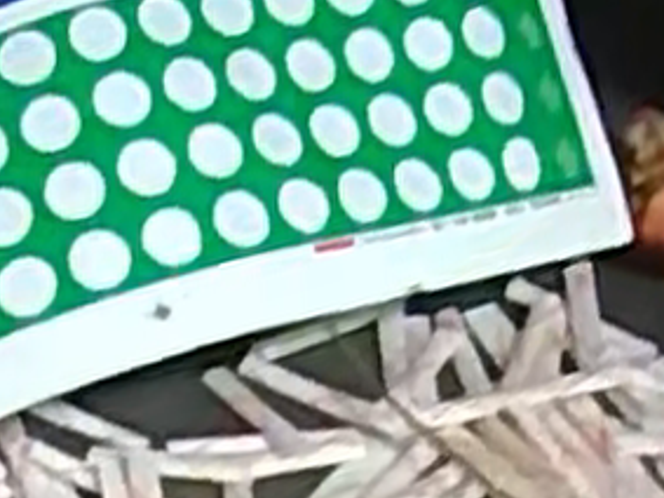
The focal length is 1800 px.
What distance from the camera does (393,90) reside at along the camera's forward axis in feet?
1.110

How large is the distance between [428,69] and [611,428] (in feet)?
0.245

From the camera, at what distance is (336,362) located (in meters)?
0.358

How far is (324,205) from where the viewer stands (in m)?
0.320

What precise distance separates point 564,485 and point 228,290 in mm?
67

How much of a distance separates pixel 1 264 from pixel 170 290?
29 millimetres

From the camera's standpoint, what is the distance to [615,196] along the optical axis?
367 millimetres

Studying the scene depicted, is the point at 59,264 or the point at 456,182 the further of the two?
the point at 456,182

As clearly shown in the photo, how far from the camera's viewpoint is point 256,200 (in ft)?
1.030

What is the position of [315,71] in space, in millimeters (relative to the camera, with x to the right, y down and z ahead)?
(-3, -33, 330)

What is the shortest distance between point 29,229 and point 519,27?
0.112 metres

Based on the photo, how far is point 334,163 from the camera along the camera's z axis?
1.073 feet

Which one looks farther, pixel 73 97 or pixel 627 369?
pixel 627 369

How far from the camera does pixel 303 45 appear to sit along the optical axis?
0.332m

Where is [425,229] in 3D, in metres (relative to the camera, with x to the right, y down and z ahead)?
(0.017, -0.004, 0.332)

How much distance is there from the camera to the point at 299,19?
0.335 m

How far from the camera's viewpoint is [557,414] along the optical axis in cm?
33.1

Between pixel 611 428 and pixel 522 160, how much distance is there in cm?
5.4

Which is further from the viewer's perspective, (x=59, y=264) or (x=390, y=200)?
(x=390, y=200)

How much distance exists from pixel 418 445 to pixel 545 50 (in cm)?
8.5

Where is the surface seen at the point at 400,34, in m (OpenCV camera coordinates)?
(0.013, -0.041, 0.343)
